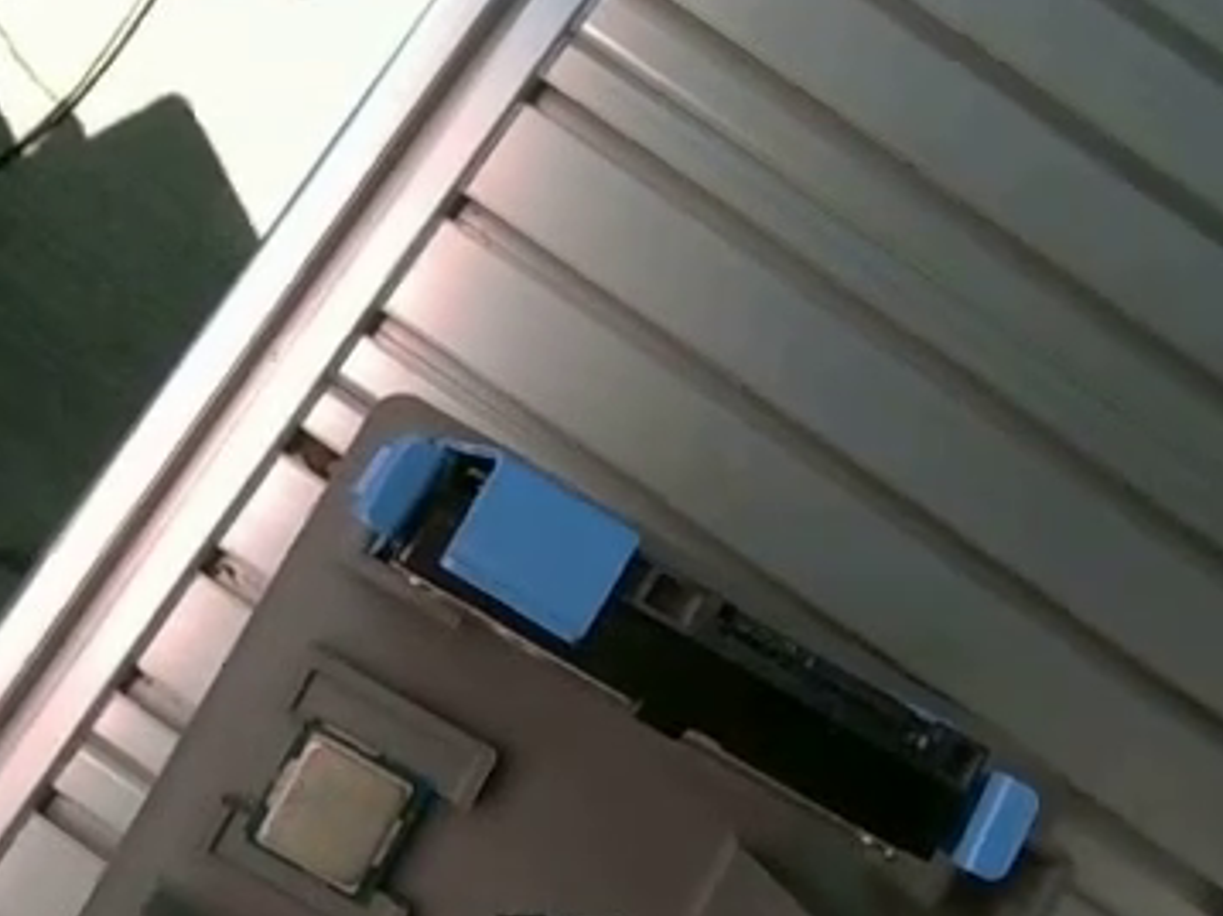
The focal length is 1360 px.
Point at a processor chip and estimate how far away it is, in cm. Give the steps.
Pixel: (336, 811)
Edge pixels: (275, 779), (391, 845)
Apparent span = √((391 - 275)² + (845 - 779)²) = 133 px
Real span ≈ 3.5 cm
Depth = focal length × real span / apparent span = 1360 × 3.5 / 133 = 35.8 cm
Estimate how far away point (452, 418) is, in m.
0.370
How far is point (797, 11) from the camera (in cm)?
38.4
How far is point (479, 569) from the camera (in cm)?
21.6
